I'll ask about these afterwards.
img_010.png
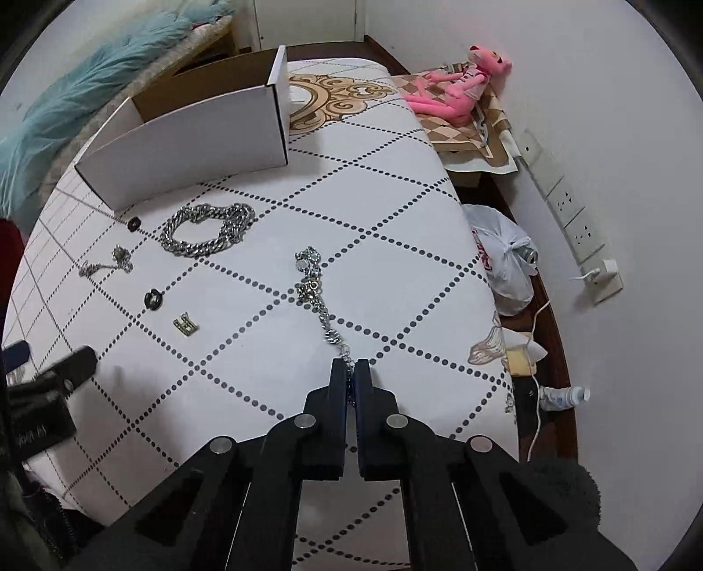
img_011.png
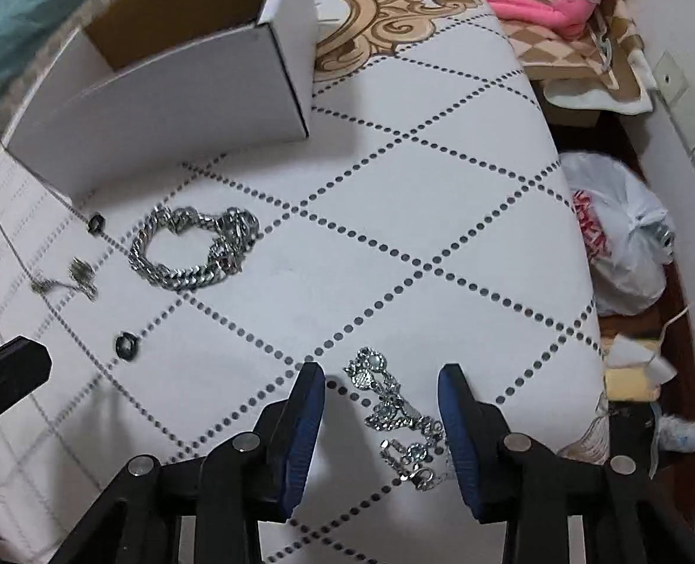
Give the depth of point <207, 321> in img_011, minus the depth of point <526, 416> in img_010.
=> -0.333 meters
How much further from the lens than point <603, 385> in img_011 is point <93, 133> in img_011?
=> about 0.027 meters
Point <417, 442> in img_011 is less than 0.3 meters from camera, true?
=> yes
